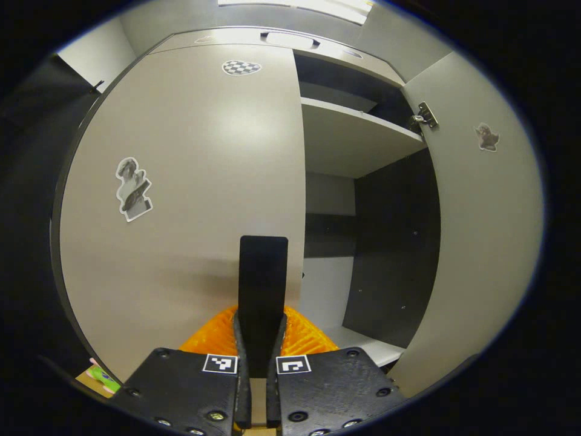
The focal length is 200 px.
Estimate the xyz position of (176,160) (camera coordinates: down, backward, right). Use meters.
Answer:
(-0.054, -0.130, -0.090)

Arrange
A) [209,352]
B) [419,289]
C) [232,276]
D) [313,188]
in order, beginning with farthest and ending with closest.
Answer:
[313,188], [419,289], [232,276], [209,352]

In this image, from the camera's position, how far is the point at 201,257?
0.424ft

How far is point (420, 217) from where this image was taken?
0.912 ft

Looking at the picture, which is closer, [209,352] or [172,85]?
[209,352]

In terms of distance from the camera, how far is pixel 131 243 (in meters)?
0.11

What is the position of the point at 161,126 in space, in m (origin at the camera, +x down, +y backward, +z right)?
(-0.096, -0.127, -0.112)

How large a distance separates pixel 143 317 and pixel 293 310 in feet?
0.42

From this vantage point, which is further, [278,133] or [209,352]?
[278,133]

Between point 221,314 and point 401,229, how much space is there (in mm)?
340

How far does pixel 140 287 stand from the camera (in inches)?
4.38

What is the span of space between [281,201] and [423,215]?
26.1 centimetres

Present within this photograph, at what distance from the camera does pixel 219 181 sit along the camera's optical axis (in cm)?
13.8

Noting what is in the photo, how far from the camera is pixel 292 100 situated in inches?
6.50

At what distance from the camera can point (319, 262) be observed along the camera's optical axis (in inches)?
18.79

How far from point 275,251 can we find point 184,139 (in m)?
0.13

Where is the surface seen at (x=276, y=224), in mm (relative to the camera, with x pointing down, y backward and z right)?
(5, -146, -11)

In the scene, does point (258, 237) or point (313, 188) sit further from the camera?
point (313, 188)

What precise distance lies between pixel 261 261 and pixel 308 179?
39.2 centimetres

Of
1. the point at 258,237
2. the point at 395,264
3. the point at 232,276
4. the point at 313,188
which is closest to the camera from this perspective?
the point at 258,237

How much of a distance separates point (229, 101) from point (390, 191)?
34.5 cm

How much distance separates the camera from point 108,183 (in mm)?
109

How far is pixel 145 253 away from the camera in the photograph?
0.12 m
